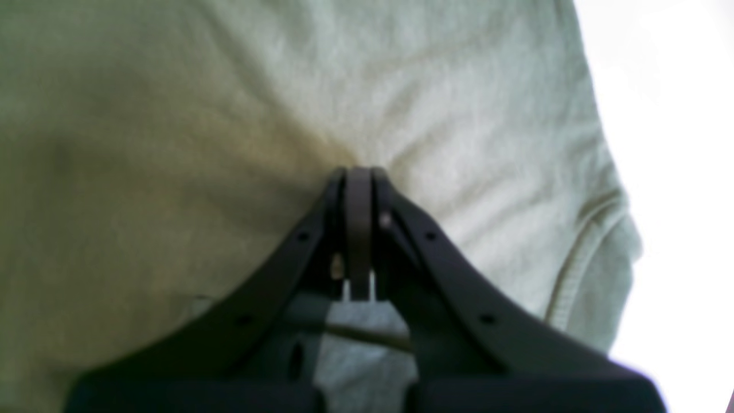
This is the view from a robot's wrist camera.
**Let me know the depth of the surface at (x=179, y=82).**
Approximately 11.6 centimetres.

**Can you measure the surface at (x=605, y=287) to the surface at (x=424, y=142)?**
Approximately 12.8 centimetres.

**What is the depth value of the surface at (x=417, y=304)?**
Approximately 7.9 centimetres.

